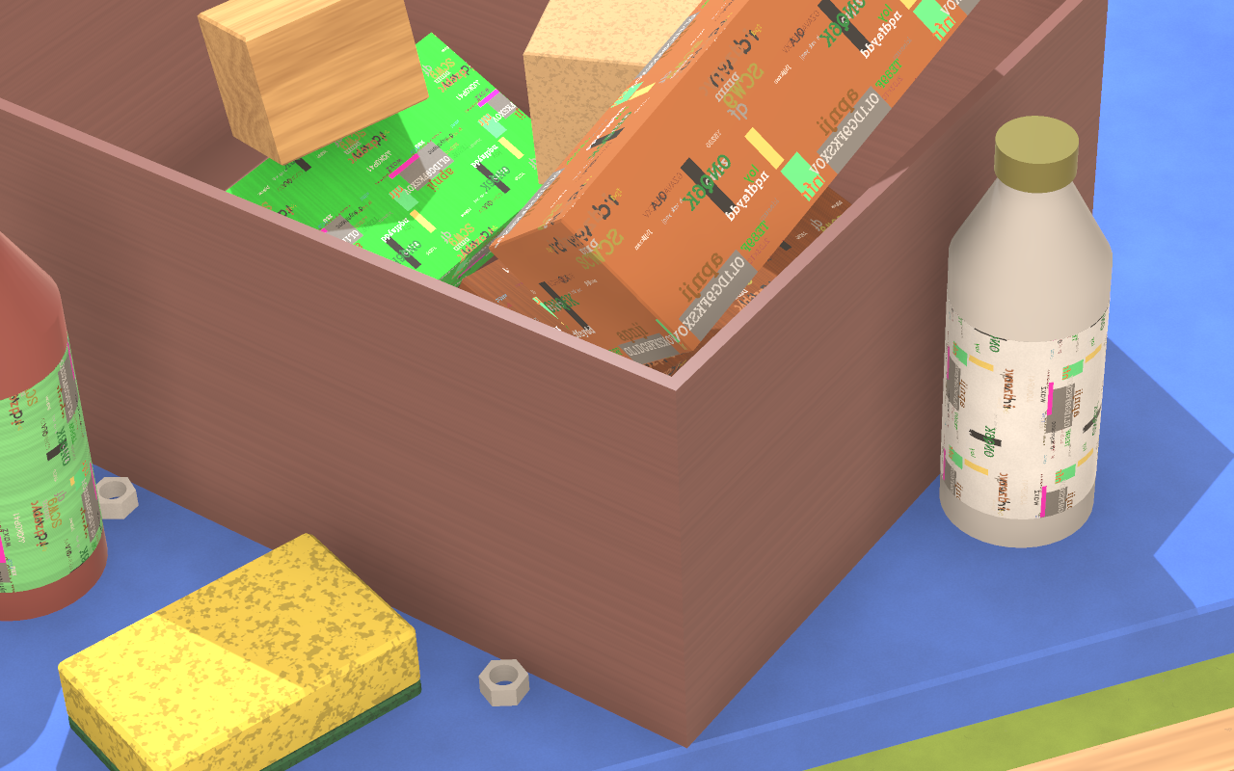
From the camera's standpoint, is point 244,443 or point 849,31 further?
point 244,443

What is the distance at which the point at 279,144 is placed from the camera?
51.86 inches

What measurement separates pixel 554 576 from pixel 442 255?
22.8 cm

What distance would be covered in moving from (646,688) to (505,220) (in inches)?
10.89

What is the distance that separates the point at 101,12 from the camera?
53.96 inches

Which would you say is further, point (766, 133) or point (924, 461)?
point (924, 461)

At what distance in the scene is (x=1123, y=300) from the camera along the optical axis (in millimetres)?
1361

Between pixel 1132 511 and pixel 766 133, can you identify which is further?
pixel 1132 511

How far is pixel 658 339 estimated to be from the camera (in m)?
1.113

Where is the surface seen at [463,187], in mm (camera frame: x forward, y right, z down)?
(1366, -66, -84)

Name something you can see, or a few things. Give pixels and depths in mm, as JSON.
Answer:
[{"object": "bottle", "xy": [1025, 346], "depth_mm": 1181}, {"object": "sponge", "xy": [245, 670], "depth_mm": 1161}]

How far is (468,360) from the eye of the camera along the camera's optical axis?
111.8cm

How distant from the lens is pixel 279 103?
4.301 ft

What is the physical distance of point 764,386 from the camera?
111.6 centimetres

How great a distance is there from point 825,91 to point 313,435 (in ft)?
0.763

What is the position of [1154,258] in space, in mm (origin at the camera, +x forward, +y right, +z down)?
(1382, 232, -55)

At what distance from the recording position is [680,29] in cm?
118.5

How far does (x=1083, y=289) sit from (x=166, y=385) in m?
0.353
